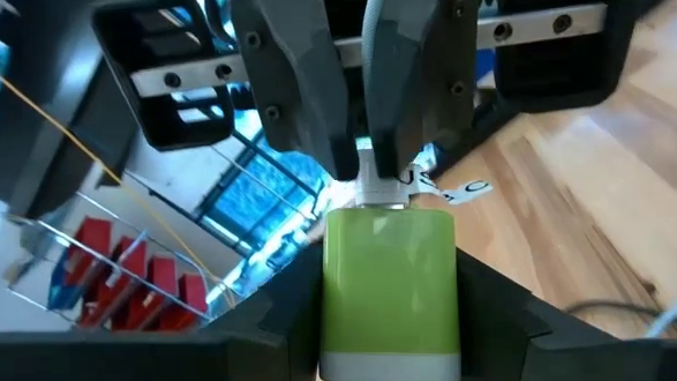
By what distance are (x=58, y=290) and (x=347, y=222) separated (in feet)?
15.244

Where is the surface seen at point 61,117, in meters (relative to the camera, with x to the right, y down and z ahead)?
(-2.188, -0.578, 2.996)

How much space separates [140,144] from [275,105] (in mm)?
3750

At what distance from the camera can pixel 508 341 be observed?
0.063m

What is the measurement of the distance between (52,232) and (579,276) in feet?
14.539

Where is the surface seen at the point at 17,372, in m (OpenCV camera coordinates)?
(-0.030, 0.017, 0.036)

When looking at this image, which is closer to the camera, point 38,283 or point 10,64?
point 10,64

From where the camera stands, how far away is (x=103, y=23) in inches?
5.26

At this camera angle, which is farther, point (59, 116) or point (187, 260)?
point (187, 260)

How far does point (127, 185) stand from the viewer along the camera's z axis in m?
3.574

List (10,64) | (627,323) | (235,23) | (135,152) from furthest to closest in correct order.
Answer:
1. (135,152)
2. (10,64)
3. (627,323)
4. (235,23)

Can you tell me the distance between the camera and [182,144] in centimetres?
16.4

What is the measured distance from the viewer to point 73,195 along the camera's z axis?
3.556m

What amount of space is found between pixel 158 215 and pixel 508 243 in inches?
153.79

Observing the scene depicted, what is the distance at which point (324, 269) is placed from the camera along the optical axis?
0.087 metres

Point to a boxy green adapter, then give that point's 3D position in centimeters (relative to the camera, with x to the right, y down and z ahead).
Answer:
(389, 289), at (1.2, 2.3, 8.6)

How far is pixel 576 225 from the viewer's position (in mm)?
309

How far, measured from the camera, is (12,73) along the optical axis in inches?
112.11
